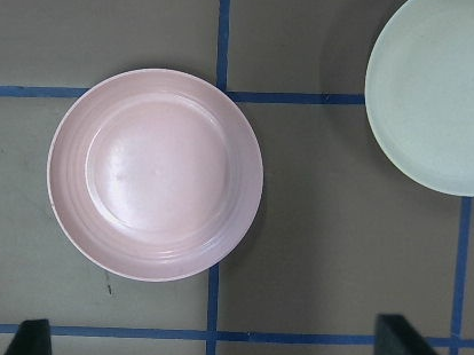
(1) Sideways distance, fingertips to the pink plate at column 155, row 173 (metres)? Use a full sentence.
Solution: To line the gripper up with the pink plate at column 155, row 173, it needs to move 0.028 metres to the left.
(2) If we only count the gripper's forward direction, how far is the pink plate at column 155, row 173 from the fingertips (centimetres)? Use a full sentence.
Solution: The pink plate at column 155, row 173 lies ahead of the gripper tips, along the gripper axis, by 35.6 centimetres.
